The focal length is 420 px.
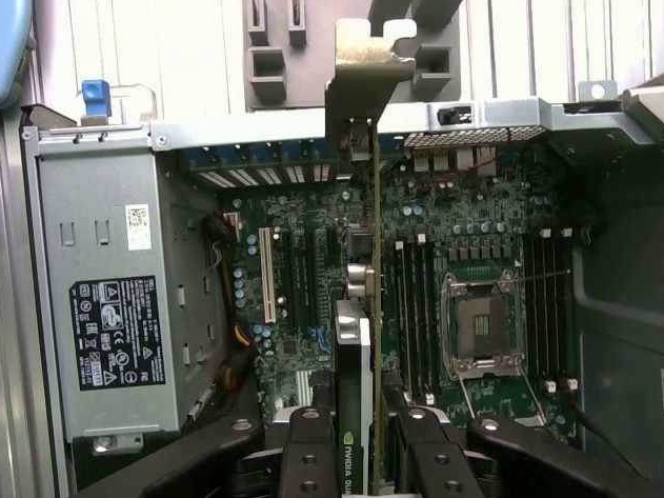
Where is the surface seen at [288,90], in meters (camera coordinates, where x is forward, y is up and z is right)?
(0.402, 0.154, -0.042)

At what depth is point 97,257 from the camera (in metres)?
0.237

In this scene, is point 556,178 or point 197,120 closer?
point 197,120

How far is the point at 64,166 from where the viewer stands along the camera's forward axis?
0.236 metres

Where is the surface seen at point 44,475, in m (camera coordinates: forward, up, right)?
(0.400, -0.223, -0.283)

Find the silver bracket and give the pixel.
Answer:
[365,73]

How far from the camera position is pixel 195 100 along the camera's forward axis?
40.3cm

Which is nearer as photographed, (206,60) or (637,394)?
(637,394)

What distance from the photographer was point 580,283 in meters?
0.392

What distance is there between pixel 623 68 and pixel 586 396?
32.6 centimetres

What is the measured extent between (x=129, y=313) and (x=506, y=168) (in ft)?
1.118

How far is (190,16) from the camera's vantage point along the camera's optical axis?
403mm

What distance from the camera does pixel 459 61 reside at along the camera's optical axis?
40.6cm

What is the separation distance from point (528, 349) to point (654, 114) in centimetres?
23.1

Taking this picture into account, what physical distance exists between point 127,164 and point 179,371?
0.126 m

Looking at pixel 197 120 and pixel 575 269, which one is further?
pixel 575 269

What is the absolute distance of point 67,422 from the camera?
0.240m

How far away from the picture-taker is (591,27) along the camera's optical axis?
1.355 feet
